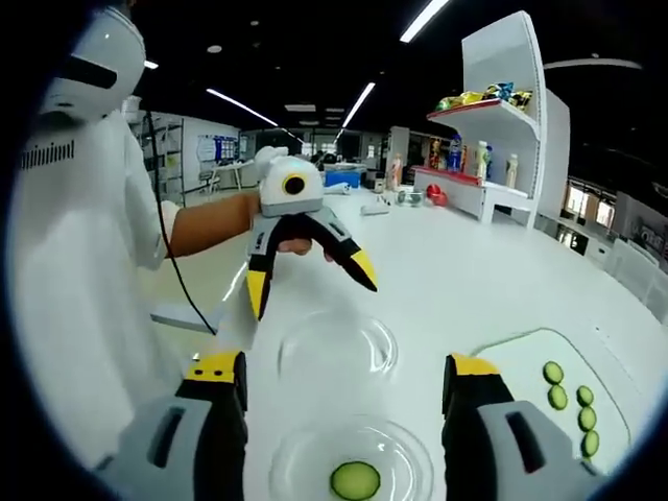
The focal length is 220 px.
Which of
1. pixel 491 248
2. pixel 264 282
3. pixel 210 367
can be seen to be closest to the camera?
pixel 210 367

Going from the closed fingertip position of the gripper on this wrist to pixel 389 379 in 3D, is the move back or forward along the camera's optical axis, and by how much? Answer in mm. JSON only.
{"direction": "forward", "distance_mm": 44}

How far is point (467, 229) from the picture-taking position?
2.116ft

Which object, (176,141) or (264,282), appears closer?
(264,282)

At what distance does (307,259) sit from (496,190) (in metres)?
0.779

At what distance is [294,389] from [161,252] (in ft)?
1.005

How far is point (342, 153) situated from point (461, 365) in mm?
6673

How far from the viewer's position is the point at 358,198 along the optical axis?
0.944 metres

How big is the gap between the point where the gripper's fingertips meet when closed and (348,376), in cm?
7.4

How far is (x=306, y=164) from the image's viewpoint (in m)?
0.234

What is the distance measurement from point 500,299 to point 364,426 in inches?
11.42

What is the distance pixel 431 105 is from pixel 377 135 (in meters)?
1.964

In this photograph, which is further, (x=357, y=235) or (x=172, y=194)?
(x=172, y=194)

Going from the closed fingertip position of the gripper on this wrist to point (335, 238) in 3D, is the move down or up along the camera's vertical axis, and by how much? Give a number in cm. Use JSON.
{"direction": "up", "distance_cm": 7.0}

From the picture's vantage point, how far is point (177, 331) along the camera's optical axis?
1.052 ft

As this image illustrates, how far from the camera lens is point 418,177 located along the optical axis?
125.8cm

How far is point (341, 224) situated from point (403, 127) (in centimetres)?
680.5

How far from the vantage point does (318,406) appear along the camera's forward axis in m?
0.143

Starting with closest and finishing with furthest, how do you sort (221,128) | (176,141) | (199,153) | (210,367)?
(210,367), (176,141), (199,153), (221,128)

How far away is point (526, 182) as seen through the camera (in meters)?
0.758

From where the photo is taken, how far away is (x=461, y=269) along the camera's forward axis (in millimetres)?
378

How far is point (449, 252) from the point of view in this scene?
455 millimetres

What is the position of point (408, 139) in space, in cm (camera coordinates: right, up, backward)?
(183.2, 336.9, -584.2)

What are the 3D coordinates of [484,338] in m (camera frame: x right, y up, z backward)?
(0.165, -0.105, -0.213)

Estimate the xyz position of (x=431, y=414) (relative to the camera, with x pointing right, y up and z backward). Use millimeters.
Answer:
(69, -134, -134)

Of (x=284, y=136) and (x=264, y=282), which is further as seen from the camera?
(x=284, y=136)

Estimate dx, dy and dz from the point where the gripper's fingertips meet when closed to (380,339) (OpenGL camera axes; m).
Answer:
(0.024, -0.039, -0.092)
